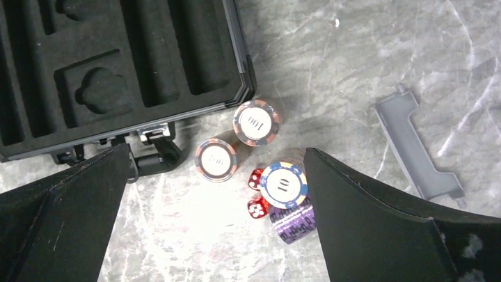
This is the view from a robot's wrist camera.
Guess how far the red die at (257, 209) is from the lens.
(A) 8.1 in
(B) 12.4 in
B
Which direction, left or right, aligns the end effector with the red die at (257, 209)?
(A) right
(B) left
A
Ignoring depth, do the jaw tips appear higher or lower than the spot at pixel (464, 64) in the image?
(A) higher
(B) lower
B
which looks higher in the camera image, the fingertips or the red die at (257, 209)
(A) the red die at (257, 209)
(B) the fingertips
B
